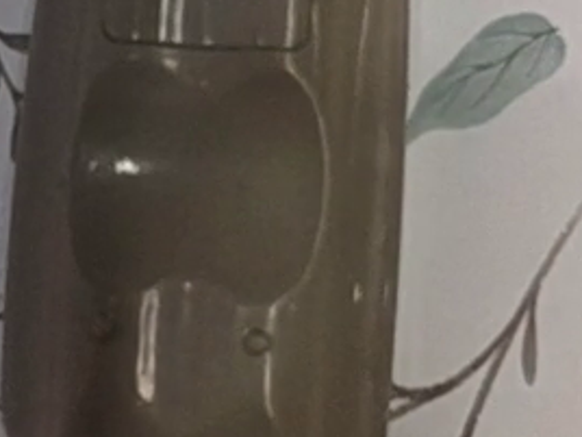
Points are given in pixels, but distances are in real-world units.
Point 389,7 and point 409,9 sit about 1.7 centimeters from each other.
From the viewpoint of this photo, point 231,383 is 8.1 centimeters away.
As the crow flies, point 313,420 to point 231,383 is 1.0 centimeters.
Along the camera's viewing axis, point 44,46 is 8.5 centimeters out.
